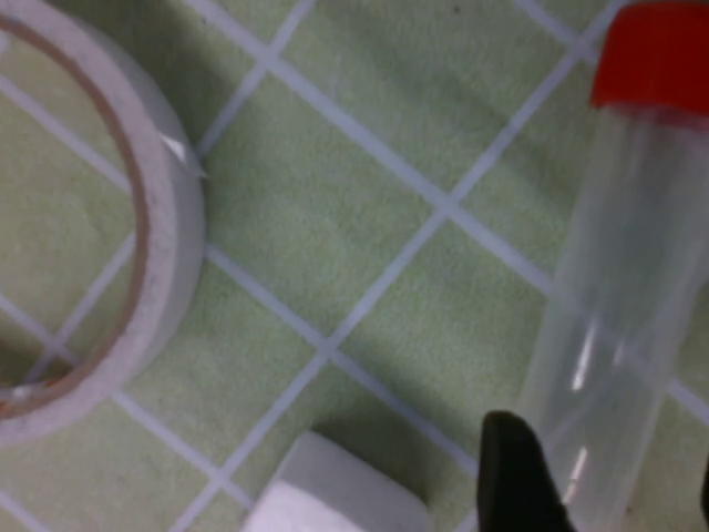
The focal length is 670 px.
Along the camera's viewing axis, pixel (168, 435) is 0.175 meters out.
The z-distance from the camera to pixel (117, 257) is 0.168 meters.
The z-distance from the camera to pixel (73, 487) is 0.180 meters.
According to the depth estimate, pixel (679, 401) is 0.156 meters from the camera.
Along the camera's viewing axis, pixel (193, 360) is 0.172 meters out.
